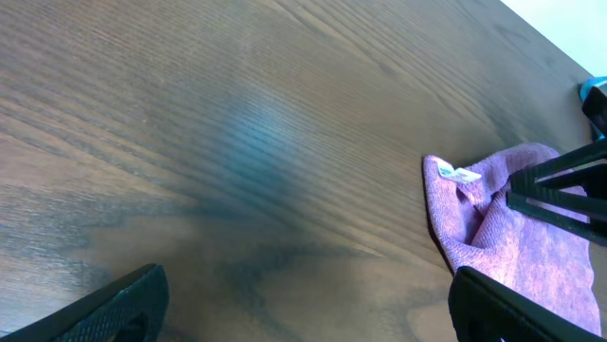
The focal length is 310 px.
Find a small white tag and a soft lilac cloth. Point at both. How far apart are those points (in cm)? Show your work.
Small white tag: at (462, 176), depth ≈ 27.2 cm
Soft lilac cloth: at (532, 256), depth ≈ 29.9 cm
Difference in the image plane ≈ 11.5 cm
Depth difference = 29.9 - 27.2 = 2.7 cm
Total distance = √(difference in the image plane² + depth difference²) = √(11.5² + 2.7²) = 11.8 cm
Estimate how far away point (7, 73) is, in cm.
15.3
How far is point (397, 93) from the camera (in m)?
0.299
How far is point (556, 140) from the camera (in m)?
0.437
